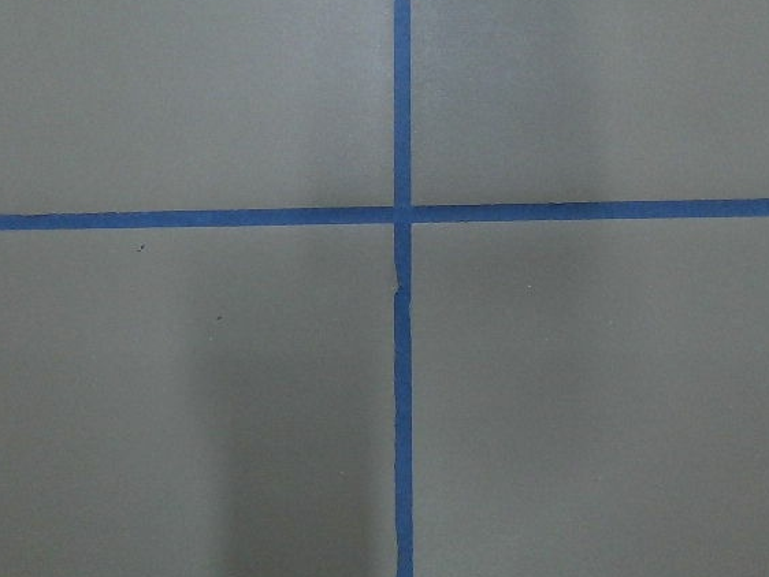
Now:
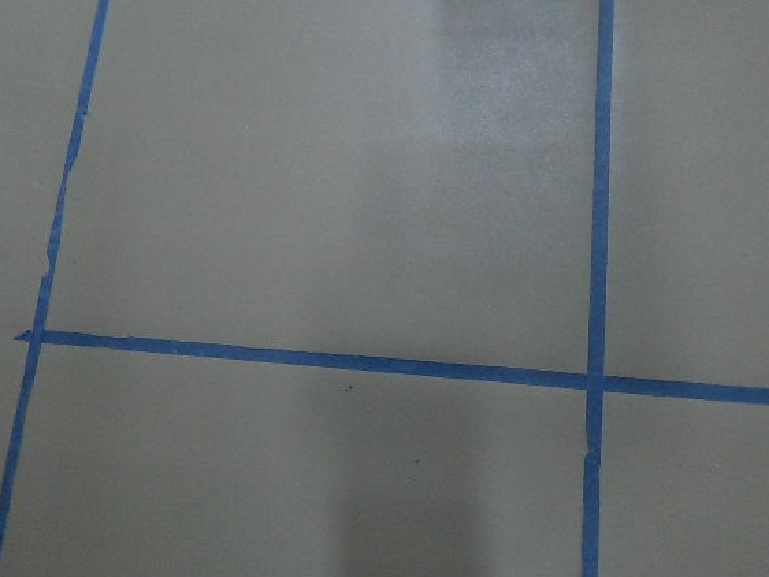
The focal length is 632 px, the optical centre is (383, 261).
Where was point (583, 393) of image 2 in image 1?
[391, 227]
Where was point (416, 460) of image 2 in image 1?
[219, 316]
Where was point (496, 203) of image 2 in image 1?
[288, 28]
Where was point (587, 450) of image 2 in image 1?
[397, 286]
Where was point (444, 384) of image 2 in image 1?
[243, 233]
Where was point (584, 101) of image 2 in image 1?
out of view
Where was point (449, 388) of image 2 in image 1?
[249, 237]
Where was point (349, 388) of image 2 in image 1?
[142, 249]
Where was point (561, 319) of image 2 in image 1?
[365, 150]
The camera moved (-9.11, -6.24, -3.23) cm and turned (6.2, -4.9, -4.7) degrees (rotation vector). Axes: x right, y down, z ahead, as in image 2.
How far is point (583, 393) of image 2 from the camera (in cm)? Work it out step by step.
In image 1: (391, 227)
Lens distortion: small
With the camera's turn undone = (391, 227) rotated by (-6.2, 4.9, 4.7) degrees = (445, 298)
Parallax in x = 445 - 583 = -138 px
Pixels from centre = 445 - 383 = 62 px
Depth = (focal length × move right - pixels from centre × move ahead) / parallax = (632 × (-9.11) - 62 × (-3.23)) / (-138) = (-5757.52 - (-200.26)) / (-138) = -5557.26 / (-138) = 40.3 cm
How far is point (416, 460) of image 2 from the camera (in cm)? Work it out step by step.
In image 1: (219, 316)
Lens distortion: small
With the camera's turn undone = (219, 316) rotated by (-6.2, 4.9, 4.7) degrees = (267, 373)
Parallax in x = 267 - 416 = -149 px
Pixels from centre = 267 - 383 = -116 px
Depth = (focal length × move right - pixels from centre × move ahead) / parallax = (632 × (-9.11) - (-116) × (-3.23)) / (-149) = (-5757.52 - 374.68) / (-149) = -6132.2 / (-149) = 41.2 cm
